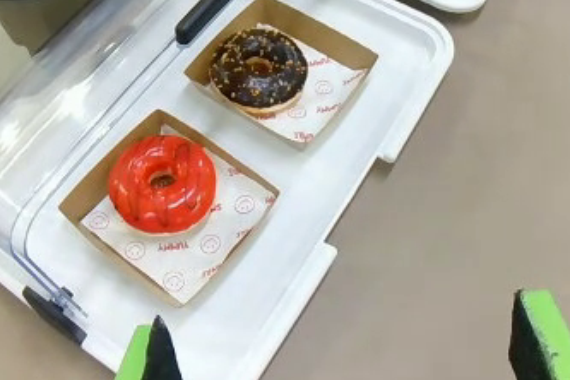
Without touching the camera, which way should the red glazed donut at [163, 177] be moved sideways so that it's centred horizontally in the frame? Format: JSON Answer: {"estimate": "right"}
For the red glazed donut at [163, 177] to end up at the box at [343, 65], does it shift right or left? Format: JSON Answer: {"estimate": "right"}
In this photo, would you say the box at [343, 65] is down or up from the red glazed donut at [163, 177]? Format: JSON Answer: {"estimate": "up"}
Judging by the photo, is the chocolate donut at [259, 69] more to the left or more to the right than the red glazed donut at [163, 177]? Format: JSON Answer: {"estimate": "right"}
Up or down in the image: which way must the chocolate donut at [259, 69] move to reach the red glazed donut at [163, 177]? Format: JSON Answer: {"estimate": "down"}
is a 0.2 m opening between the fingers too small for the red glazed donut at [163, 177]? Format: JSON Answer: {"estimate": false}
